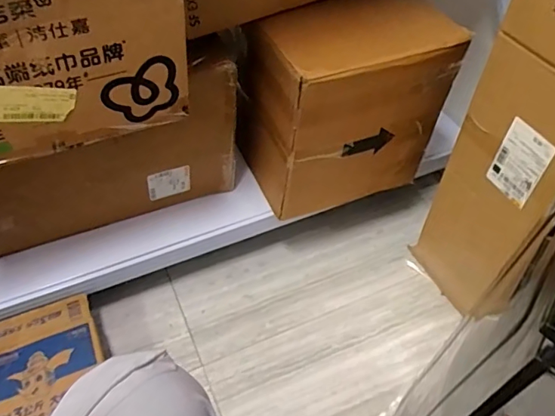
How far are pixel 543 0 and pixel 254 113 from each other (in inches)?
20.28

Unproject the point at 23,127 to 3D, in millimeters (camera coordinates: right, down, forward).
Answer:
(-319, -101, 572)

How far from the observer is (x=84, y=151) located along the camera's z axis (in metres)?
0.776

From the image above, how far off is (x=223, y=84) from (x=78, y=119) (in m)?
0.274

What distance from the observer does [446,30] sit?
79.1 cm

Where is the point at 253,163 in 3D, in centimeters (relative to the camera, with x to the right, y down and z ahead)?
(-5.4, -9.8, 103.5)

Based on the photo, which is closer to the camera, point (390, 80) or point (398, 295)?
point (390, 80)

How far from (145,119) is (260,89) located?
0.303 meters

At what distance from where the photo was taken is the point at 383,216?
119.6cm

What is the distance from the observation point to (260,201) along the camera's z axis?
100.7cm

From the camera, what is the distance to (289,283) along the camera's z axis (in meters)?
1.059

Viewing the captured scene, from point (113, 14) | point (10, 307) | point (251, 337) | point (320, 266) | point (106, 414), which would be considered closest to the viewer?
point (106, 414)

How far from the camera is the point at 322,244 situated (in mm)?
1130

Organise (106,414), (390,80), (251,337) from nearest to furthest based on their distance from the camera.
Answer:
(106,414) < (390,80) < (251,337)

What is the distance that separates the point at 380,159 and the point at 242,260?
1.201 feet

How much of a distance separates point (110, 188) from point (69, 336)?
263 mm

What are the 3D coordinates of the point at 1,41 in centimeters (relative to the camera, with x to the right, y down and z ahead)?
(-30.2, -18.1, 48.4)

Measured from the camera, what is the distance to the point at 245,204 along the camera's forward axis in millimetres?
996

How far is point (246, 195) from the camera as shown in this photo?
3.314 feet

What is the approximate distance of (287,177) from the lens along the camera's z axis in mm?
874

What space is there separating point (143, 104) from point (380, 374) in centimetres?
66.2

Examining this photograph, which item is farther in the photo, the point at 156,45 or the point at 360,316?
the point at 360,316

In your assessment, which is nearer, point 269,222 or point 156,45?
point 156,45
